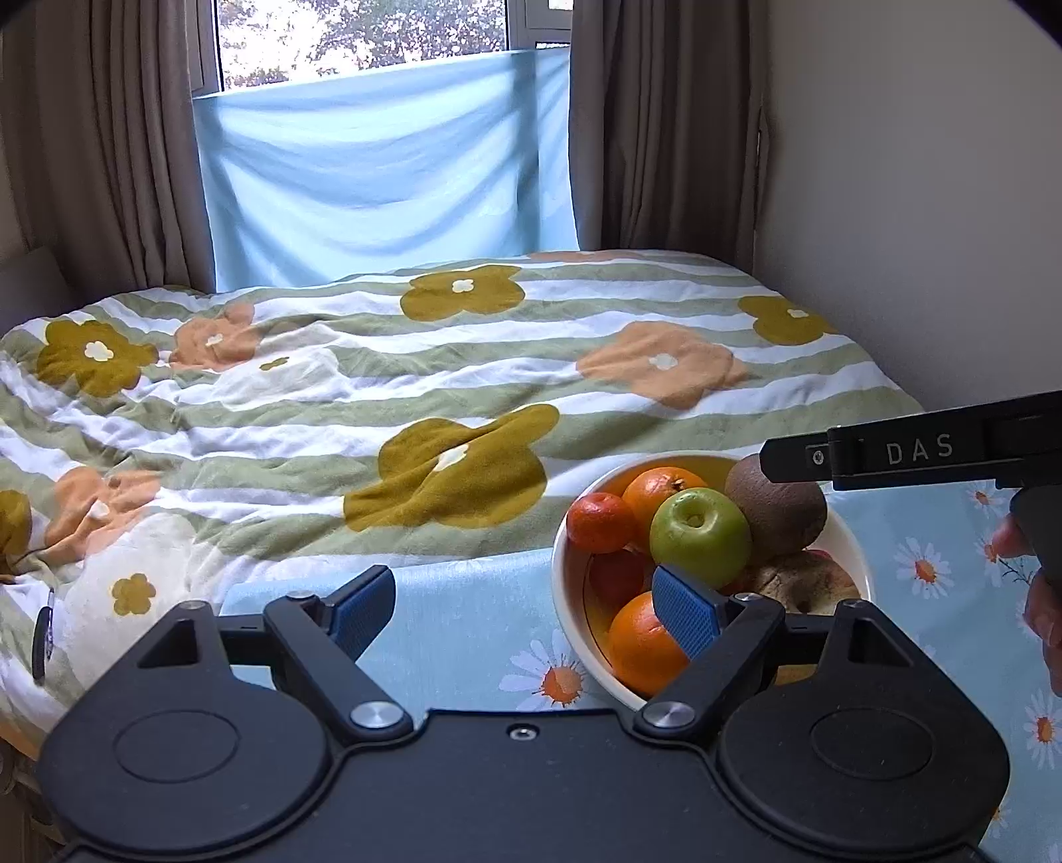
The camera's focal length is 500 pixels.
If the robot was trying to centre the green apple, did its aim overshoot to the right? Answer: no
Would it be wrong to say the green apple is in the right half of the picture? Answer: no
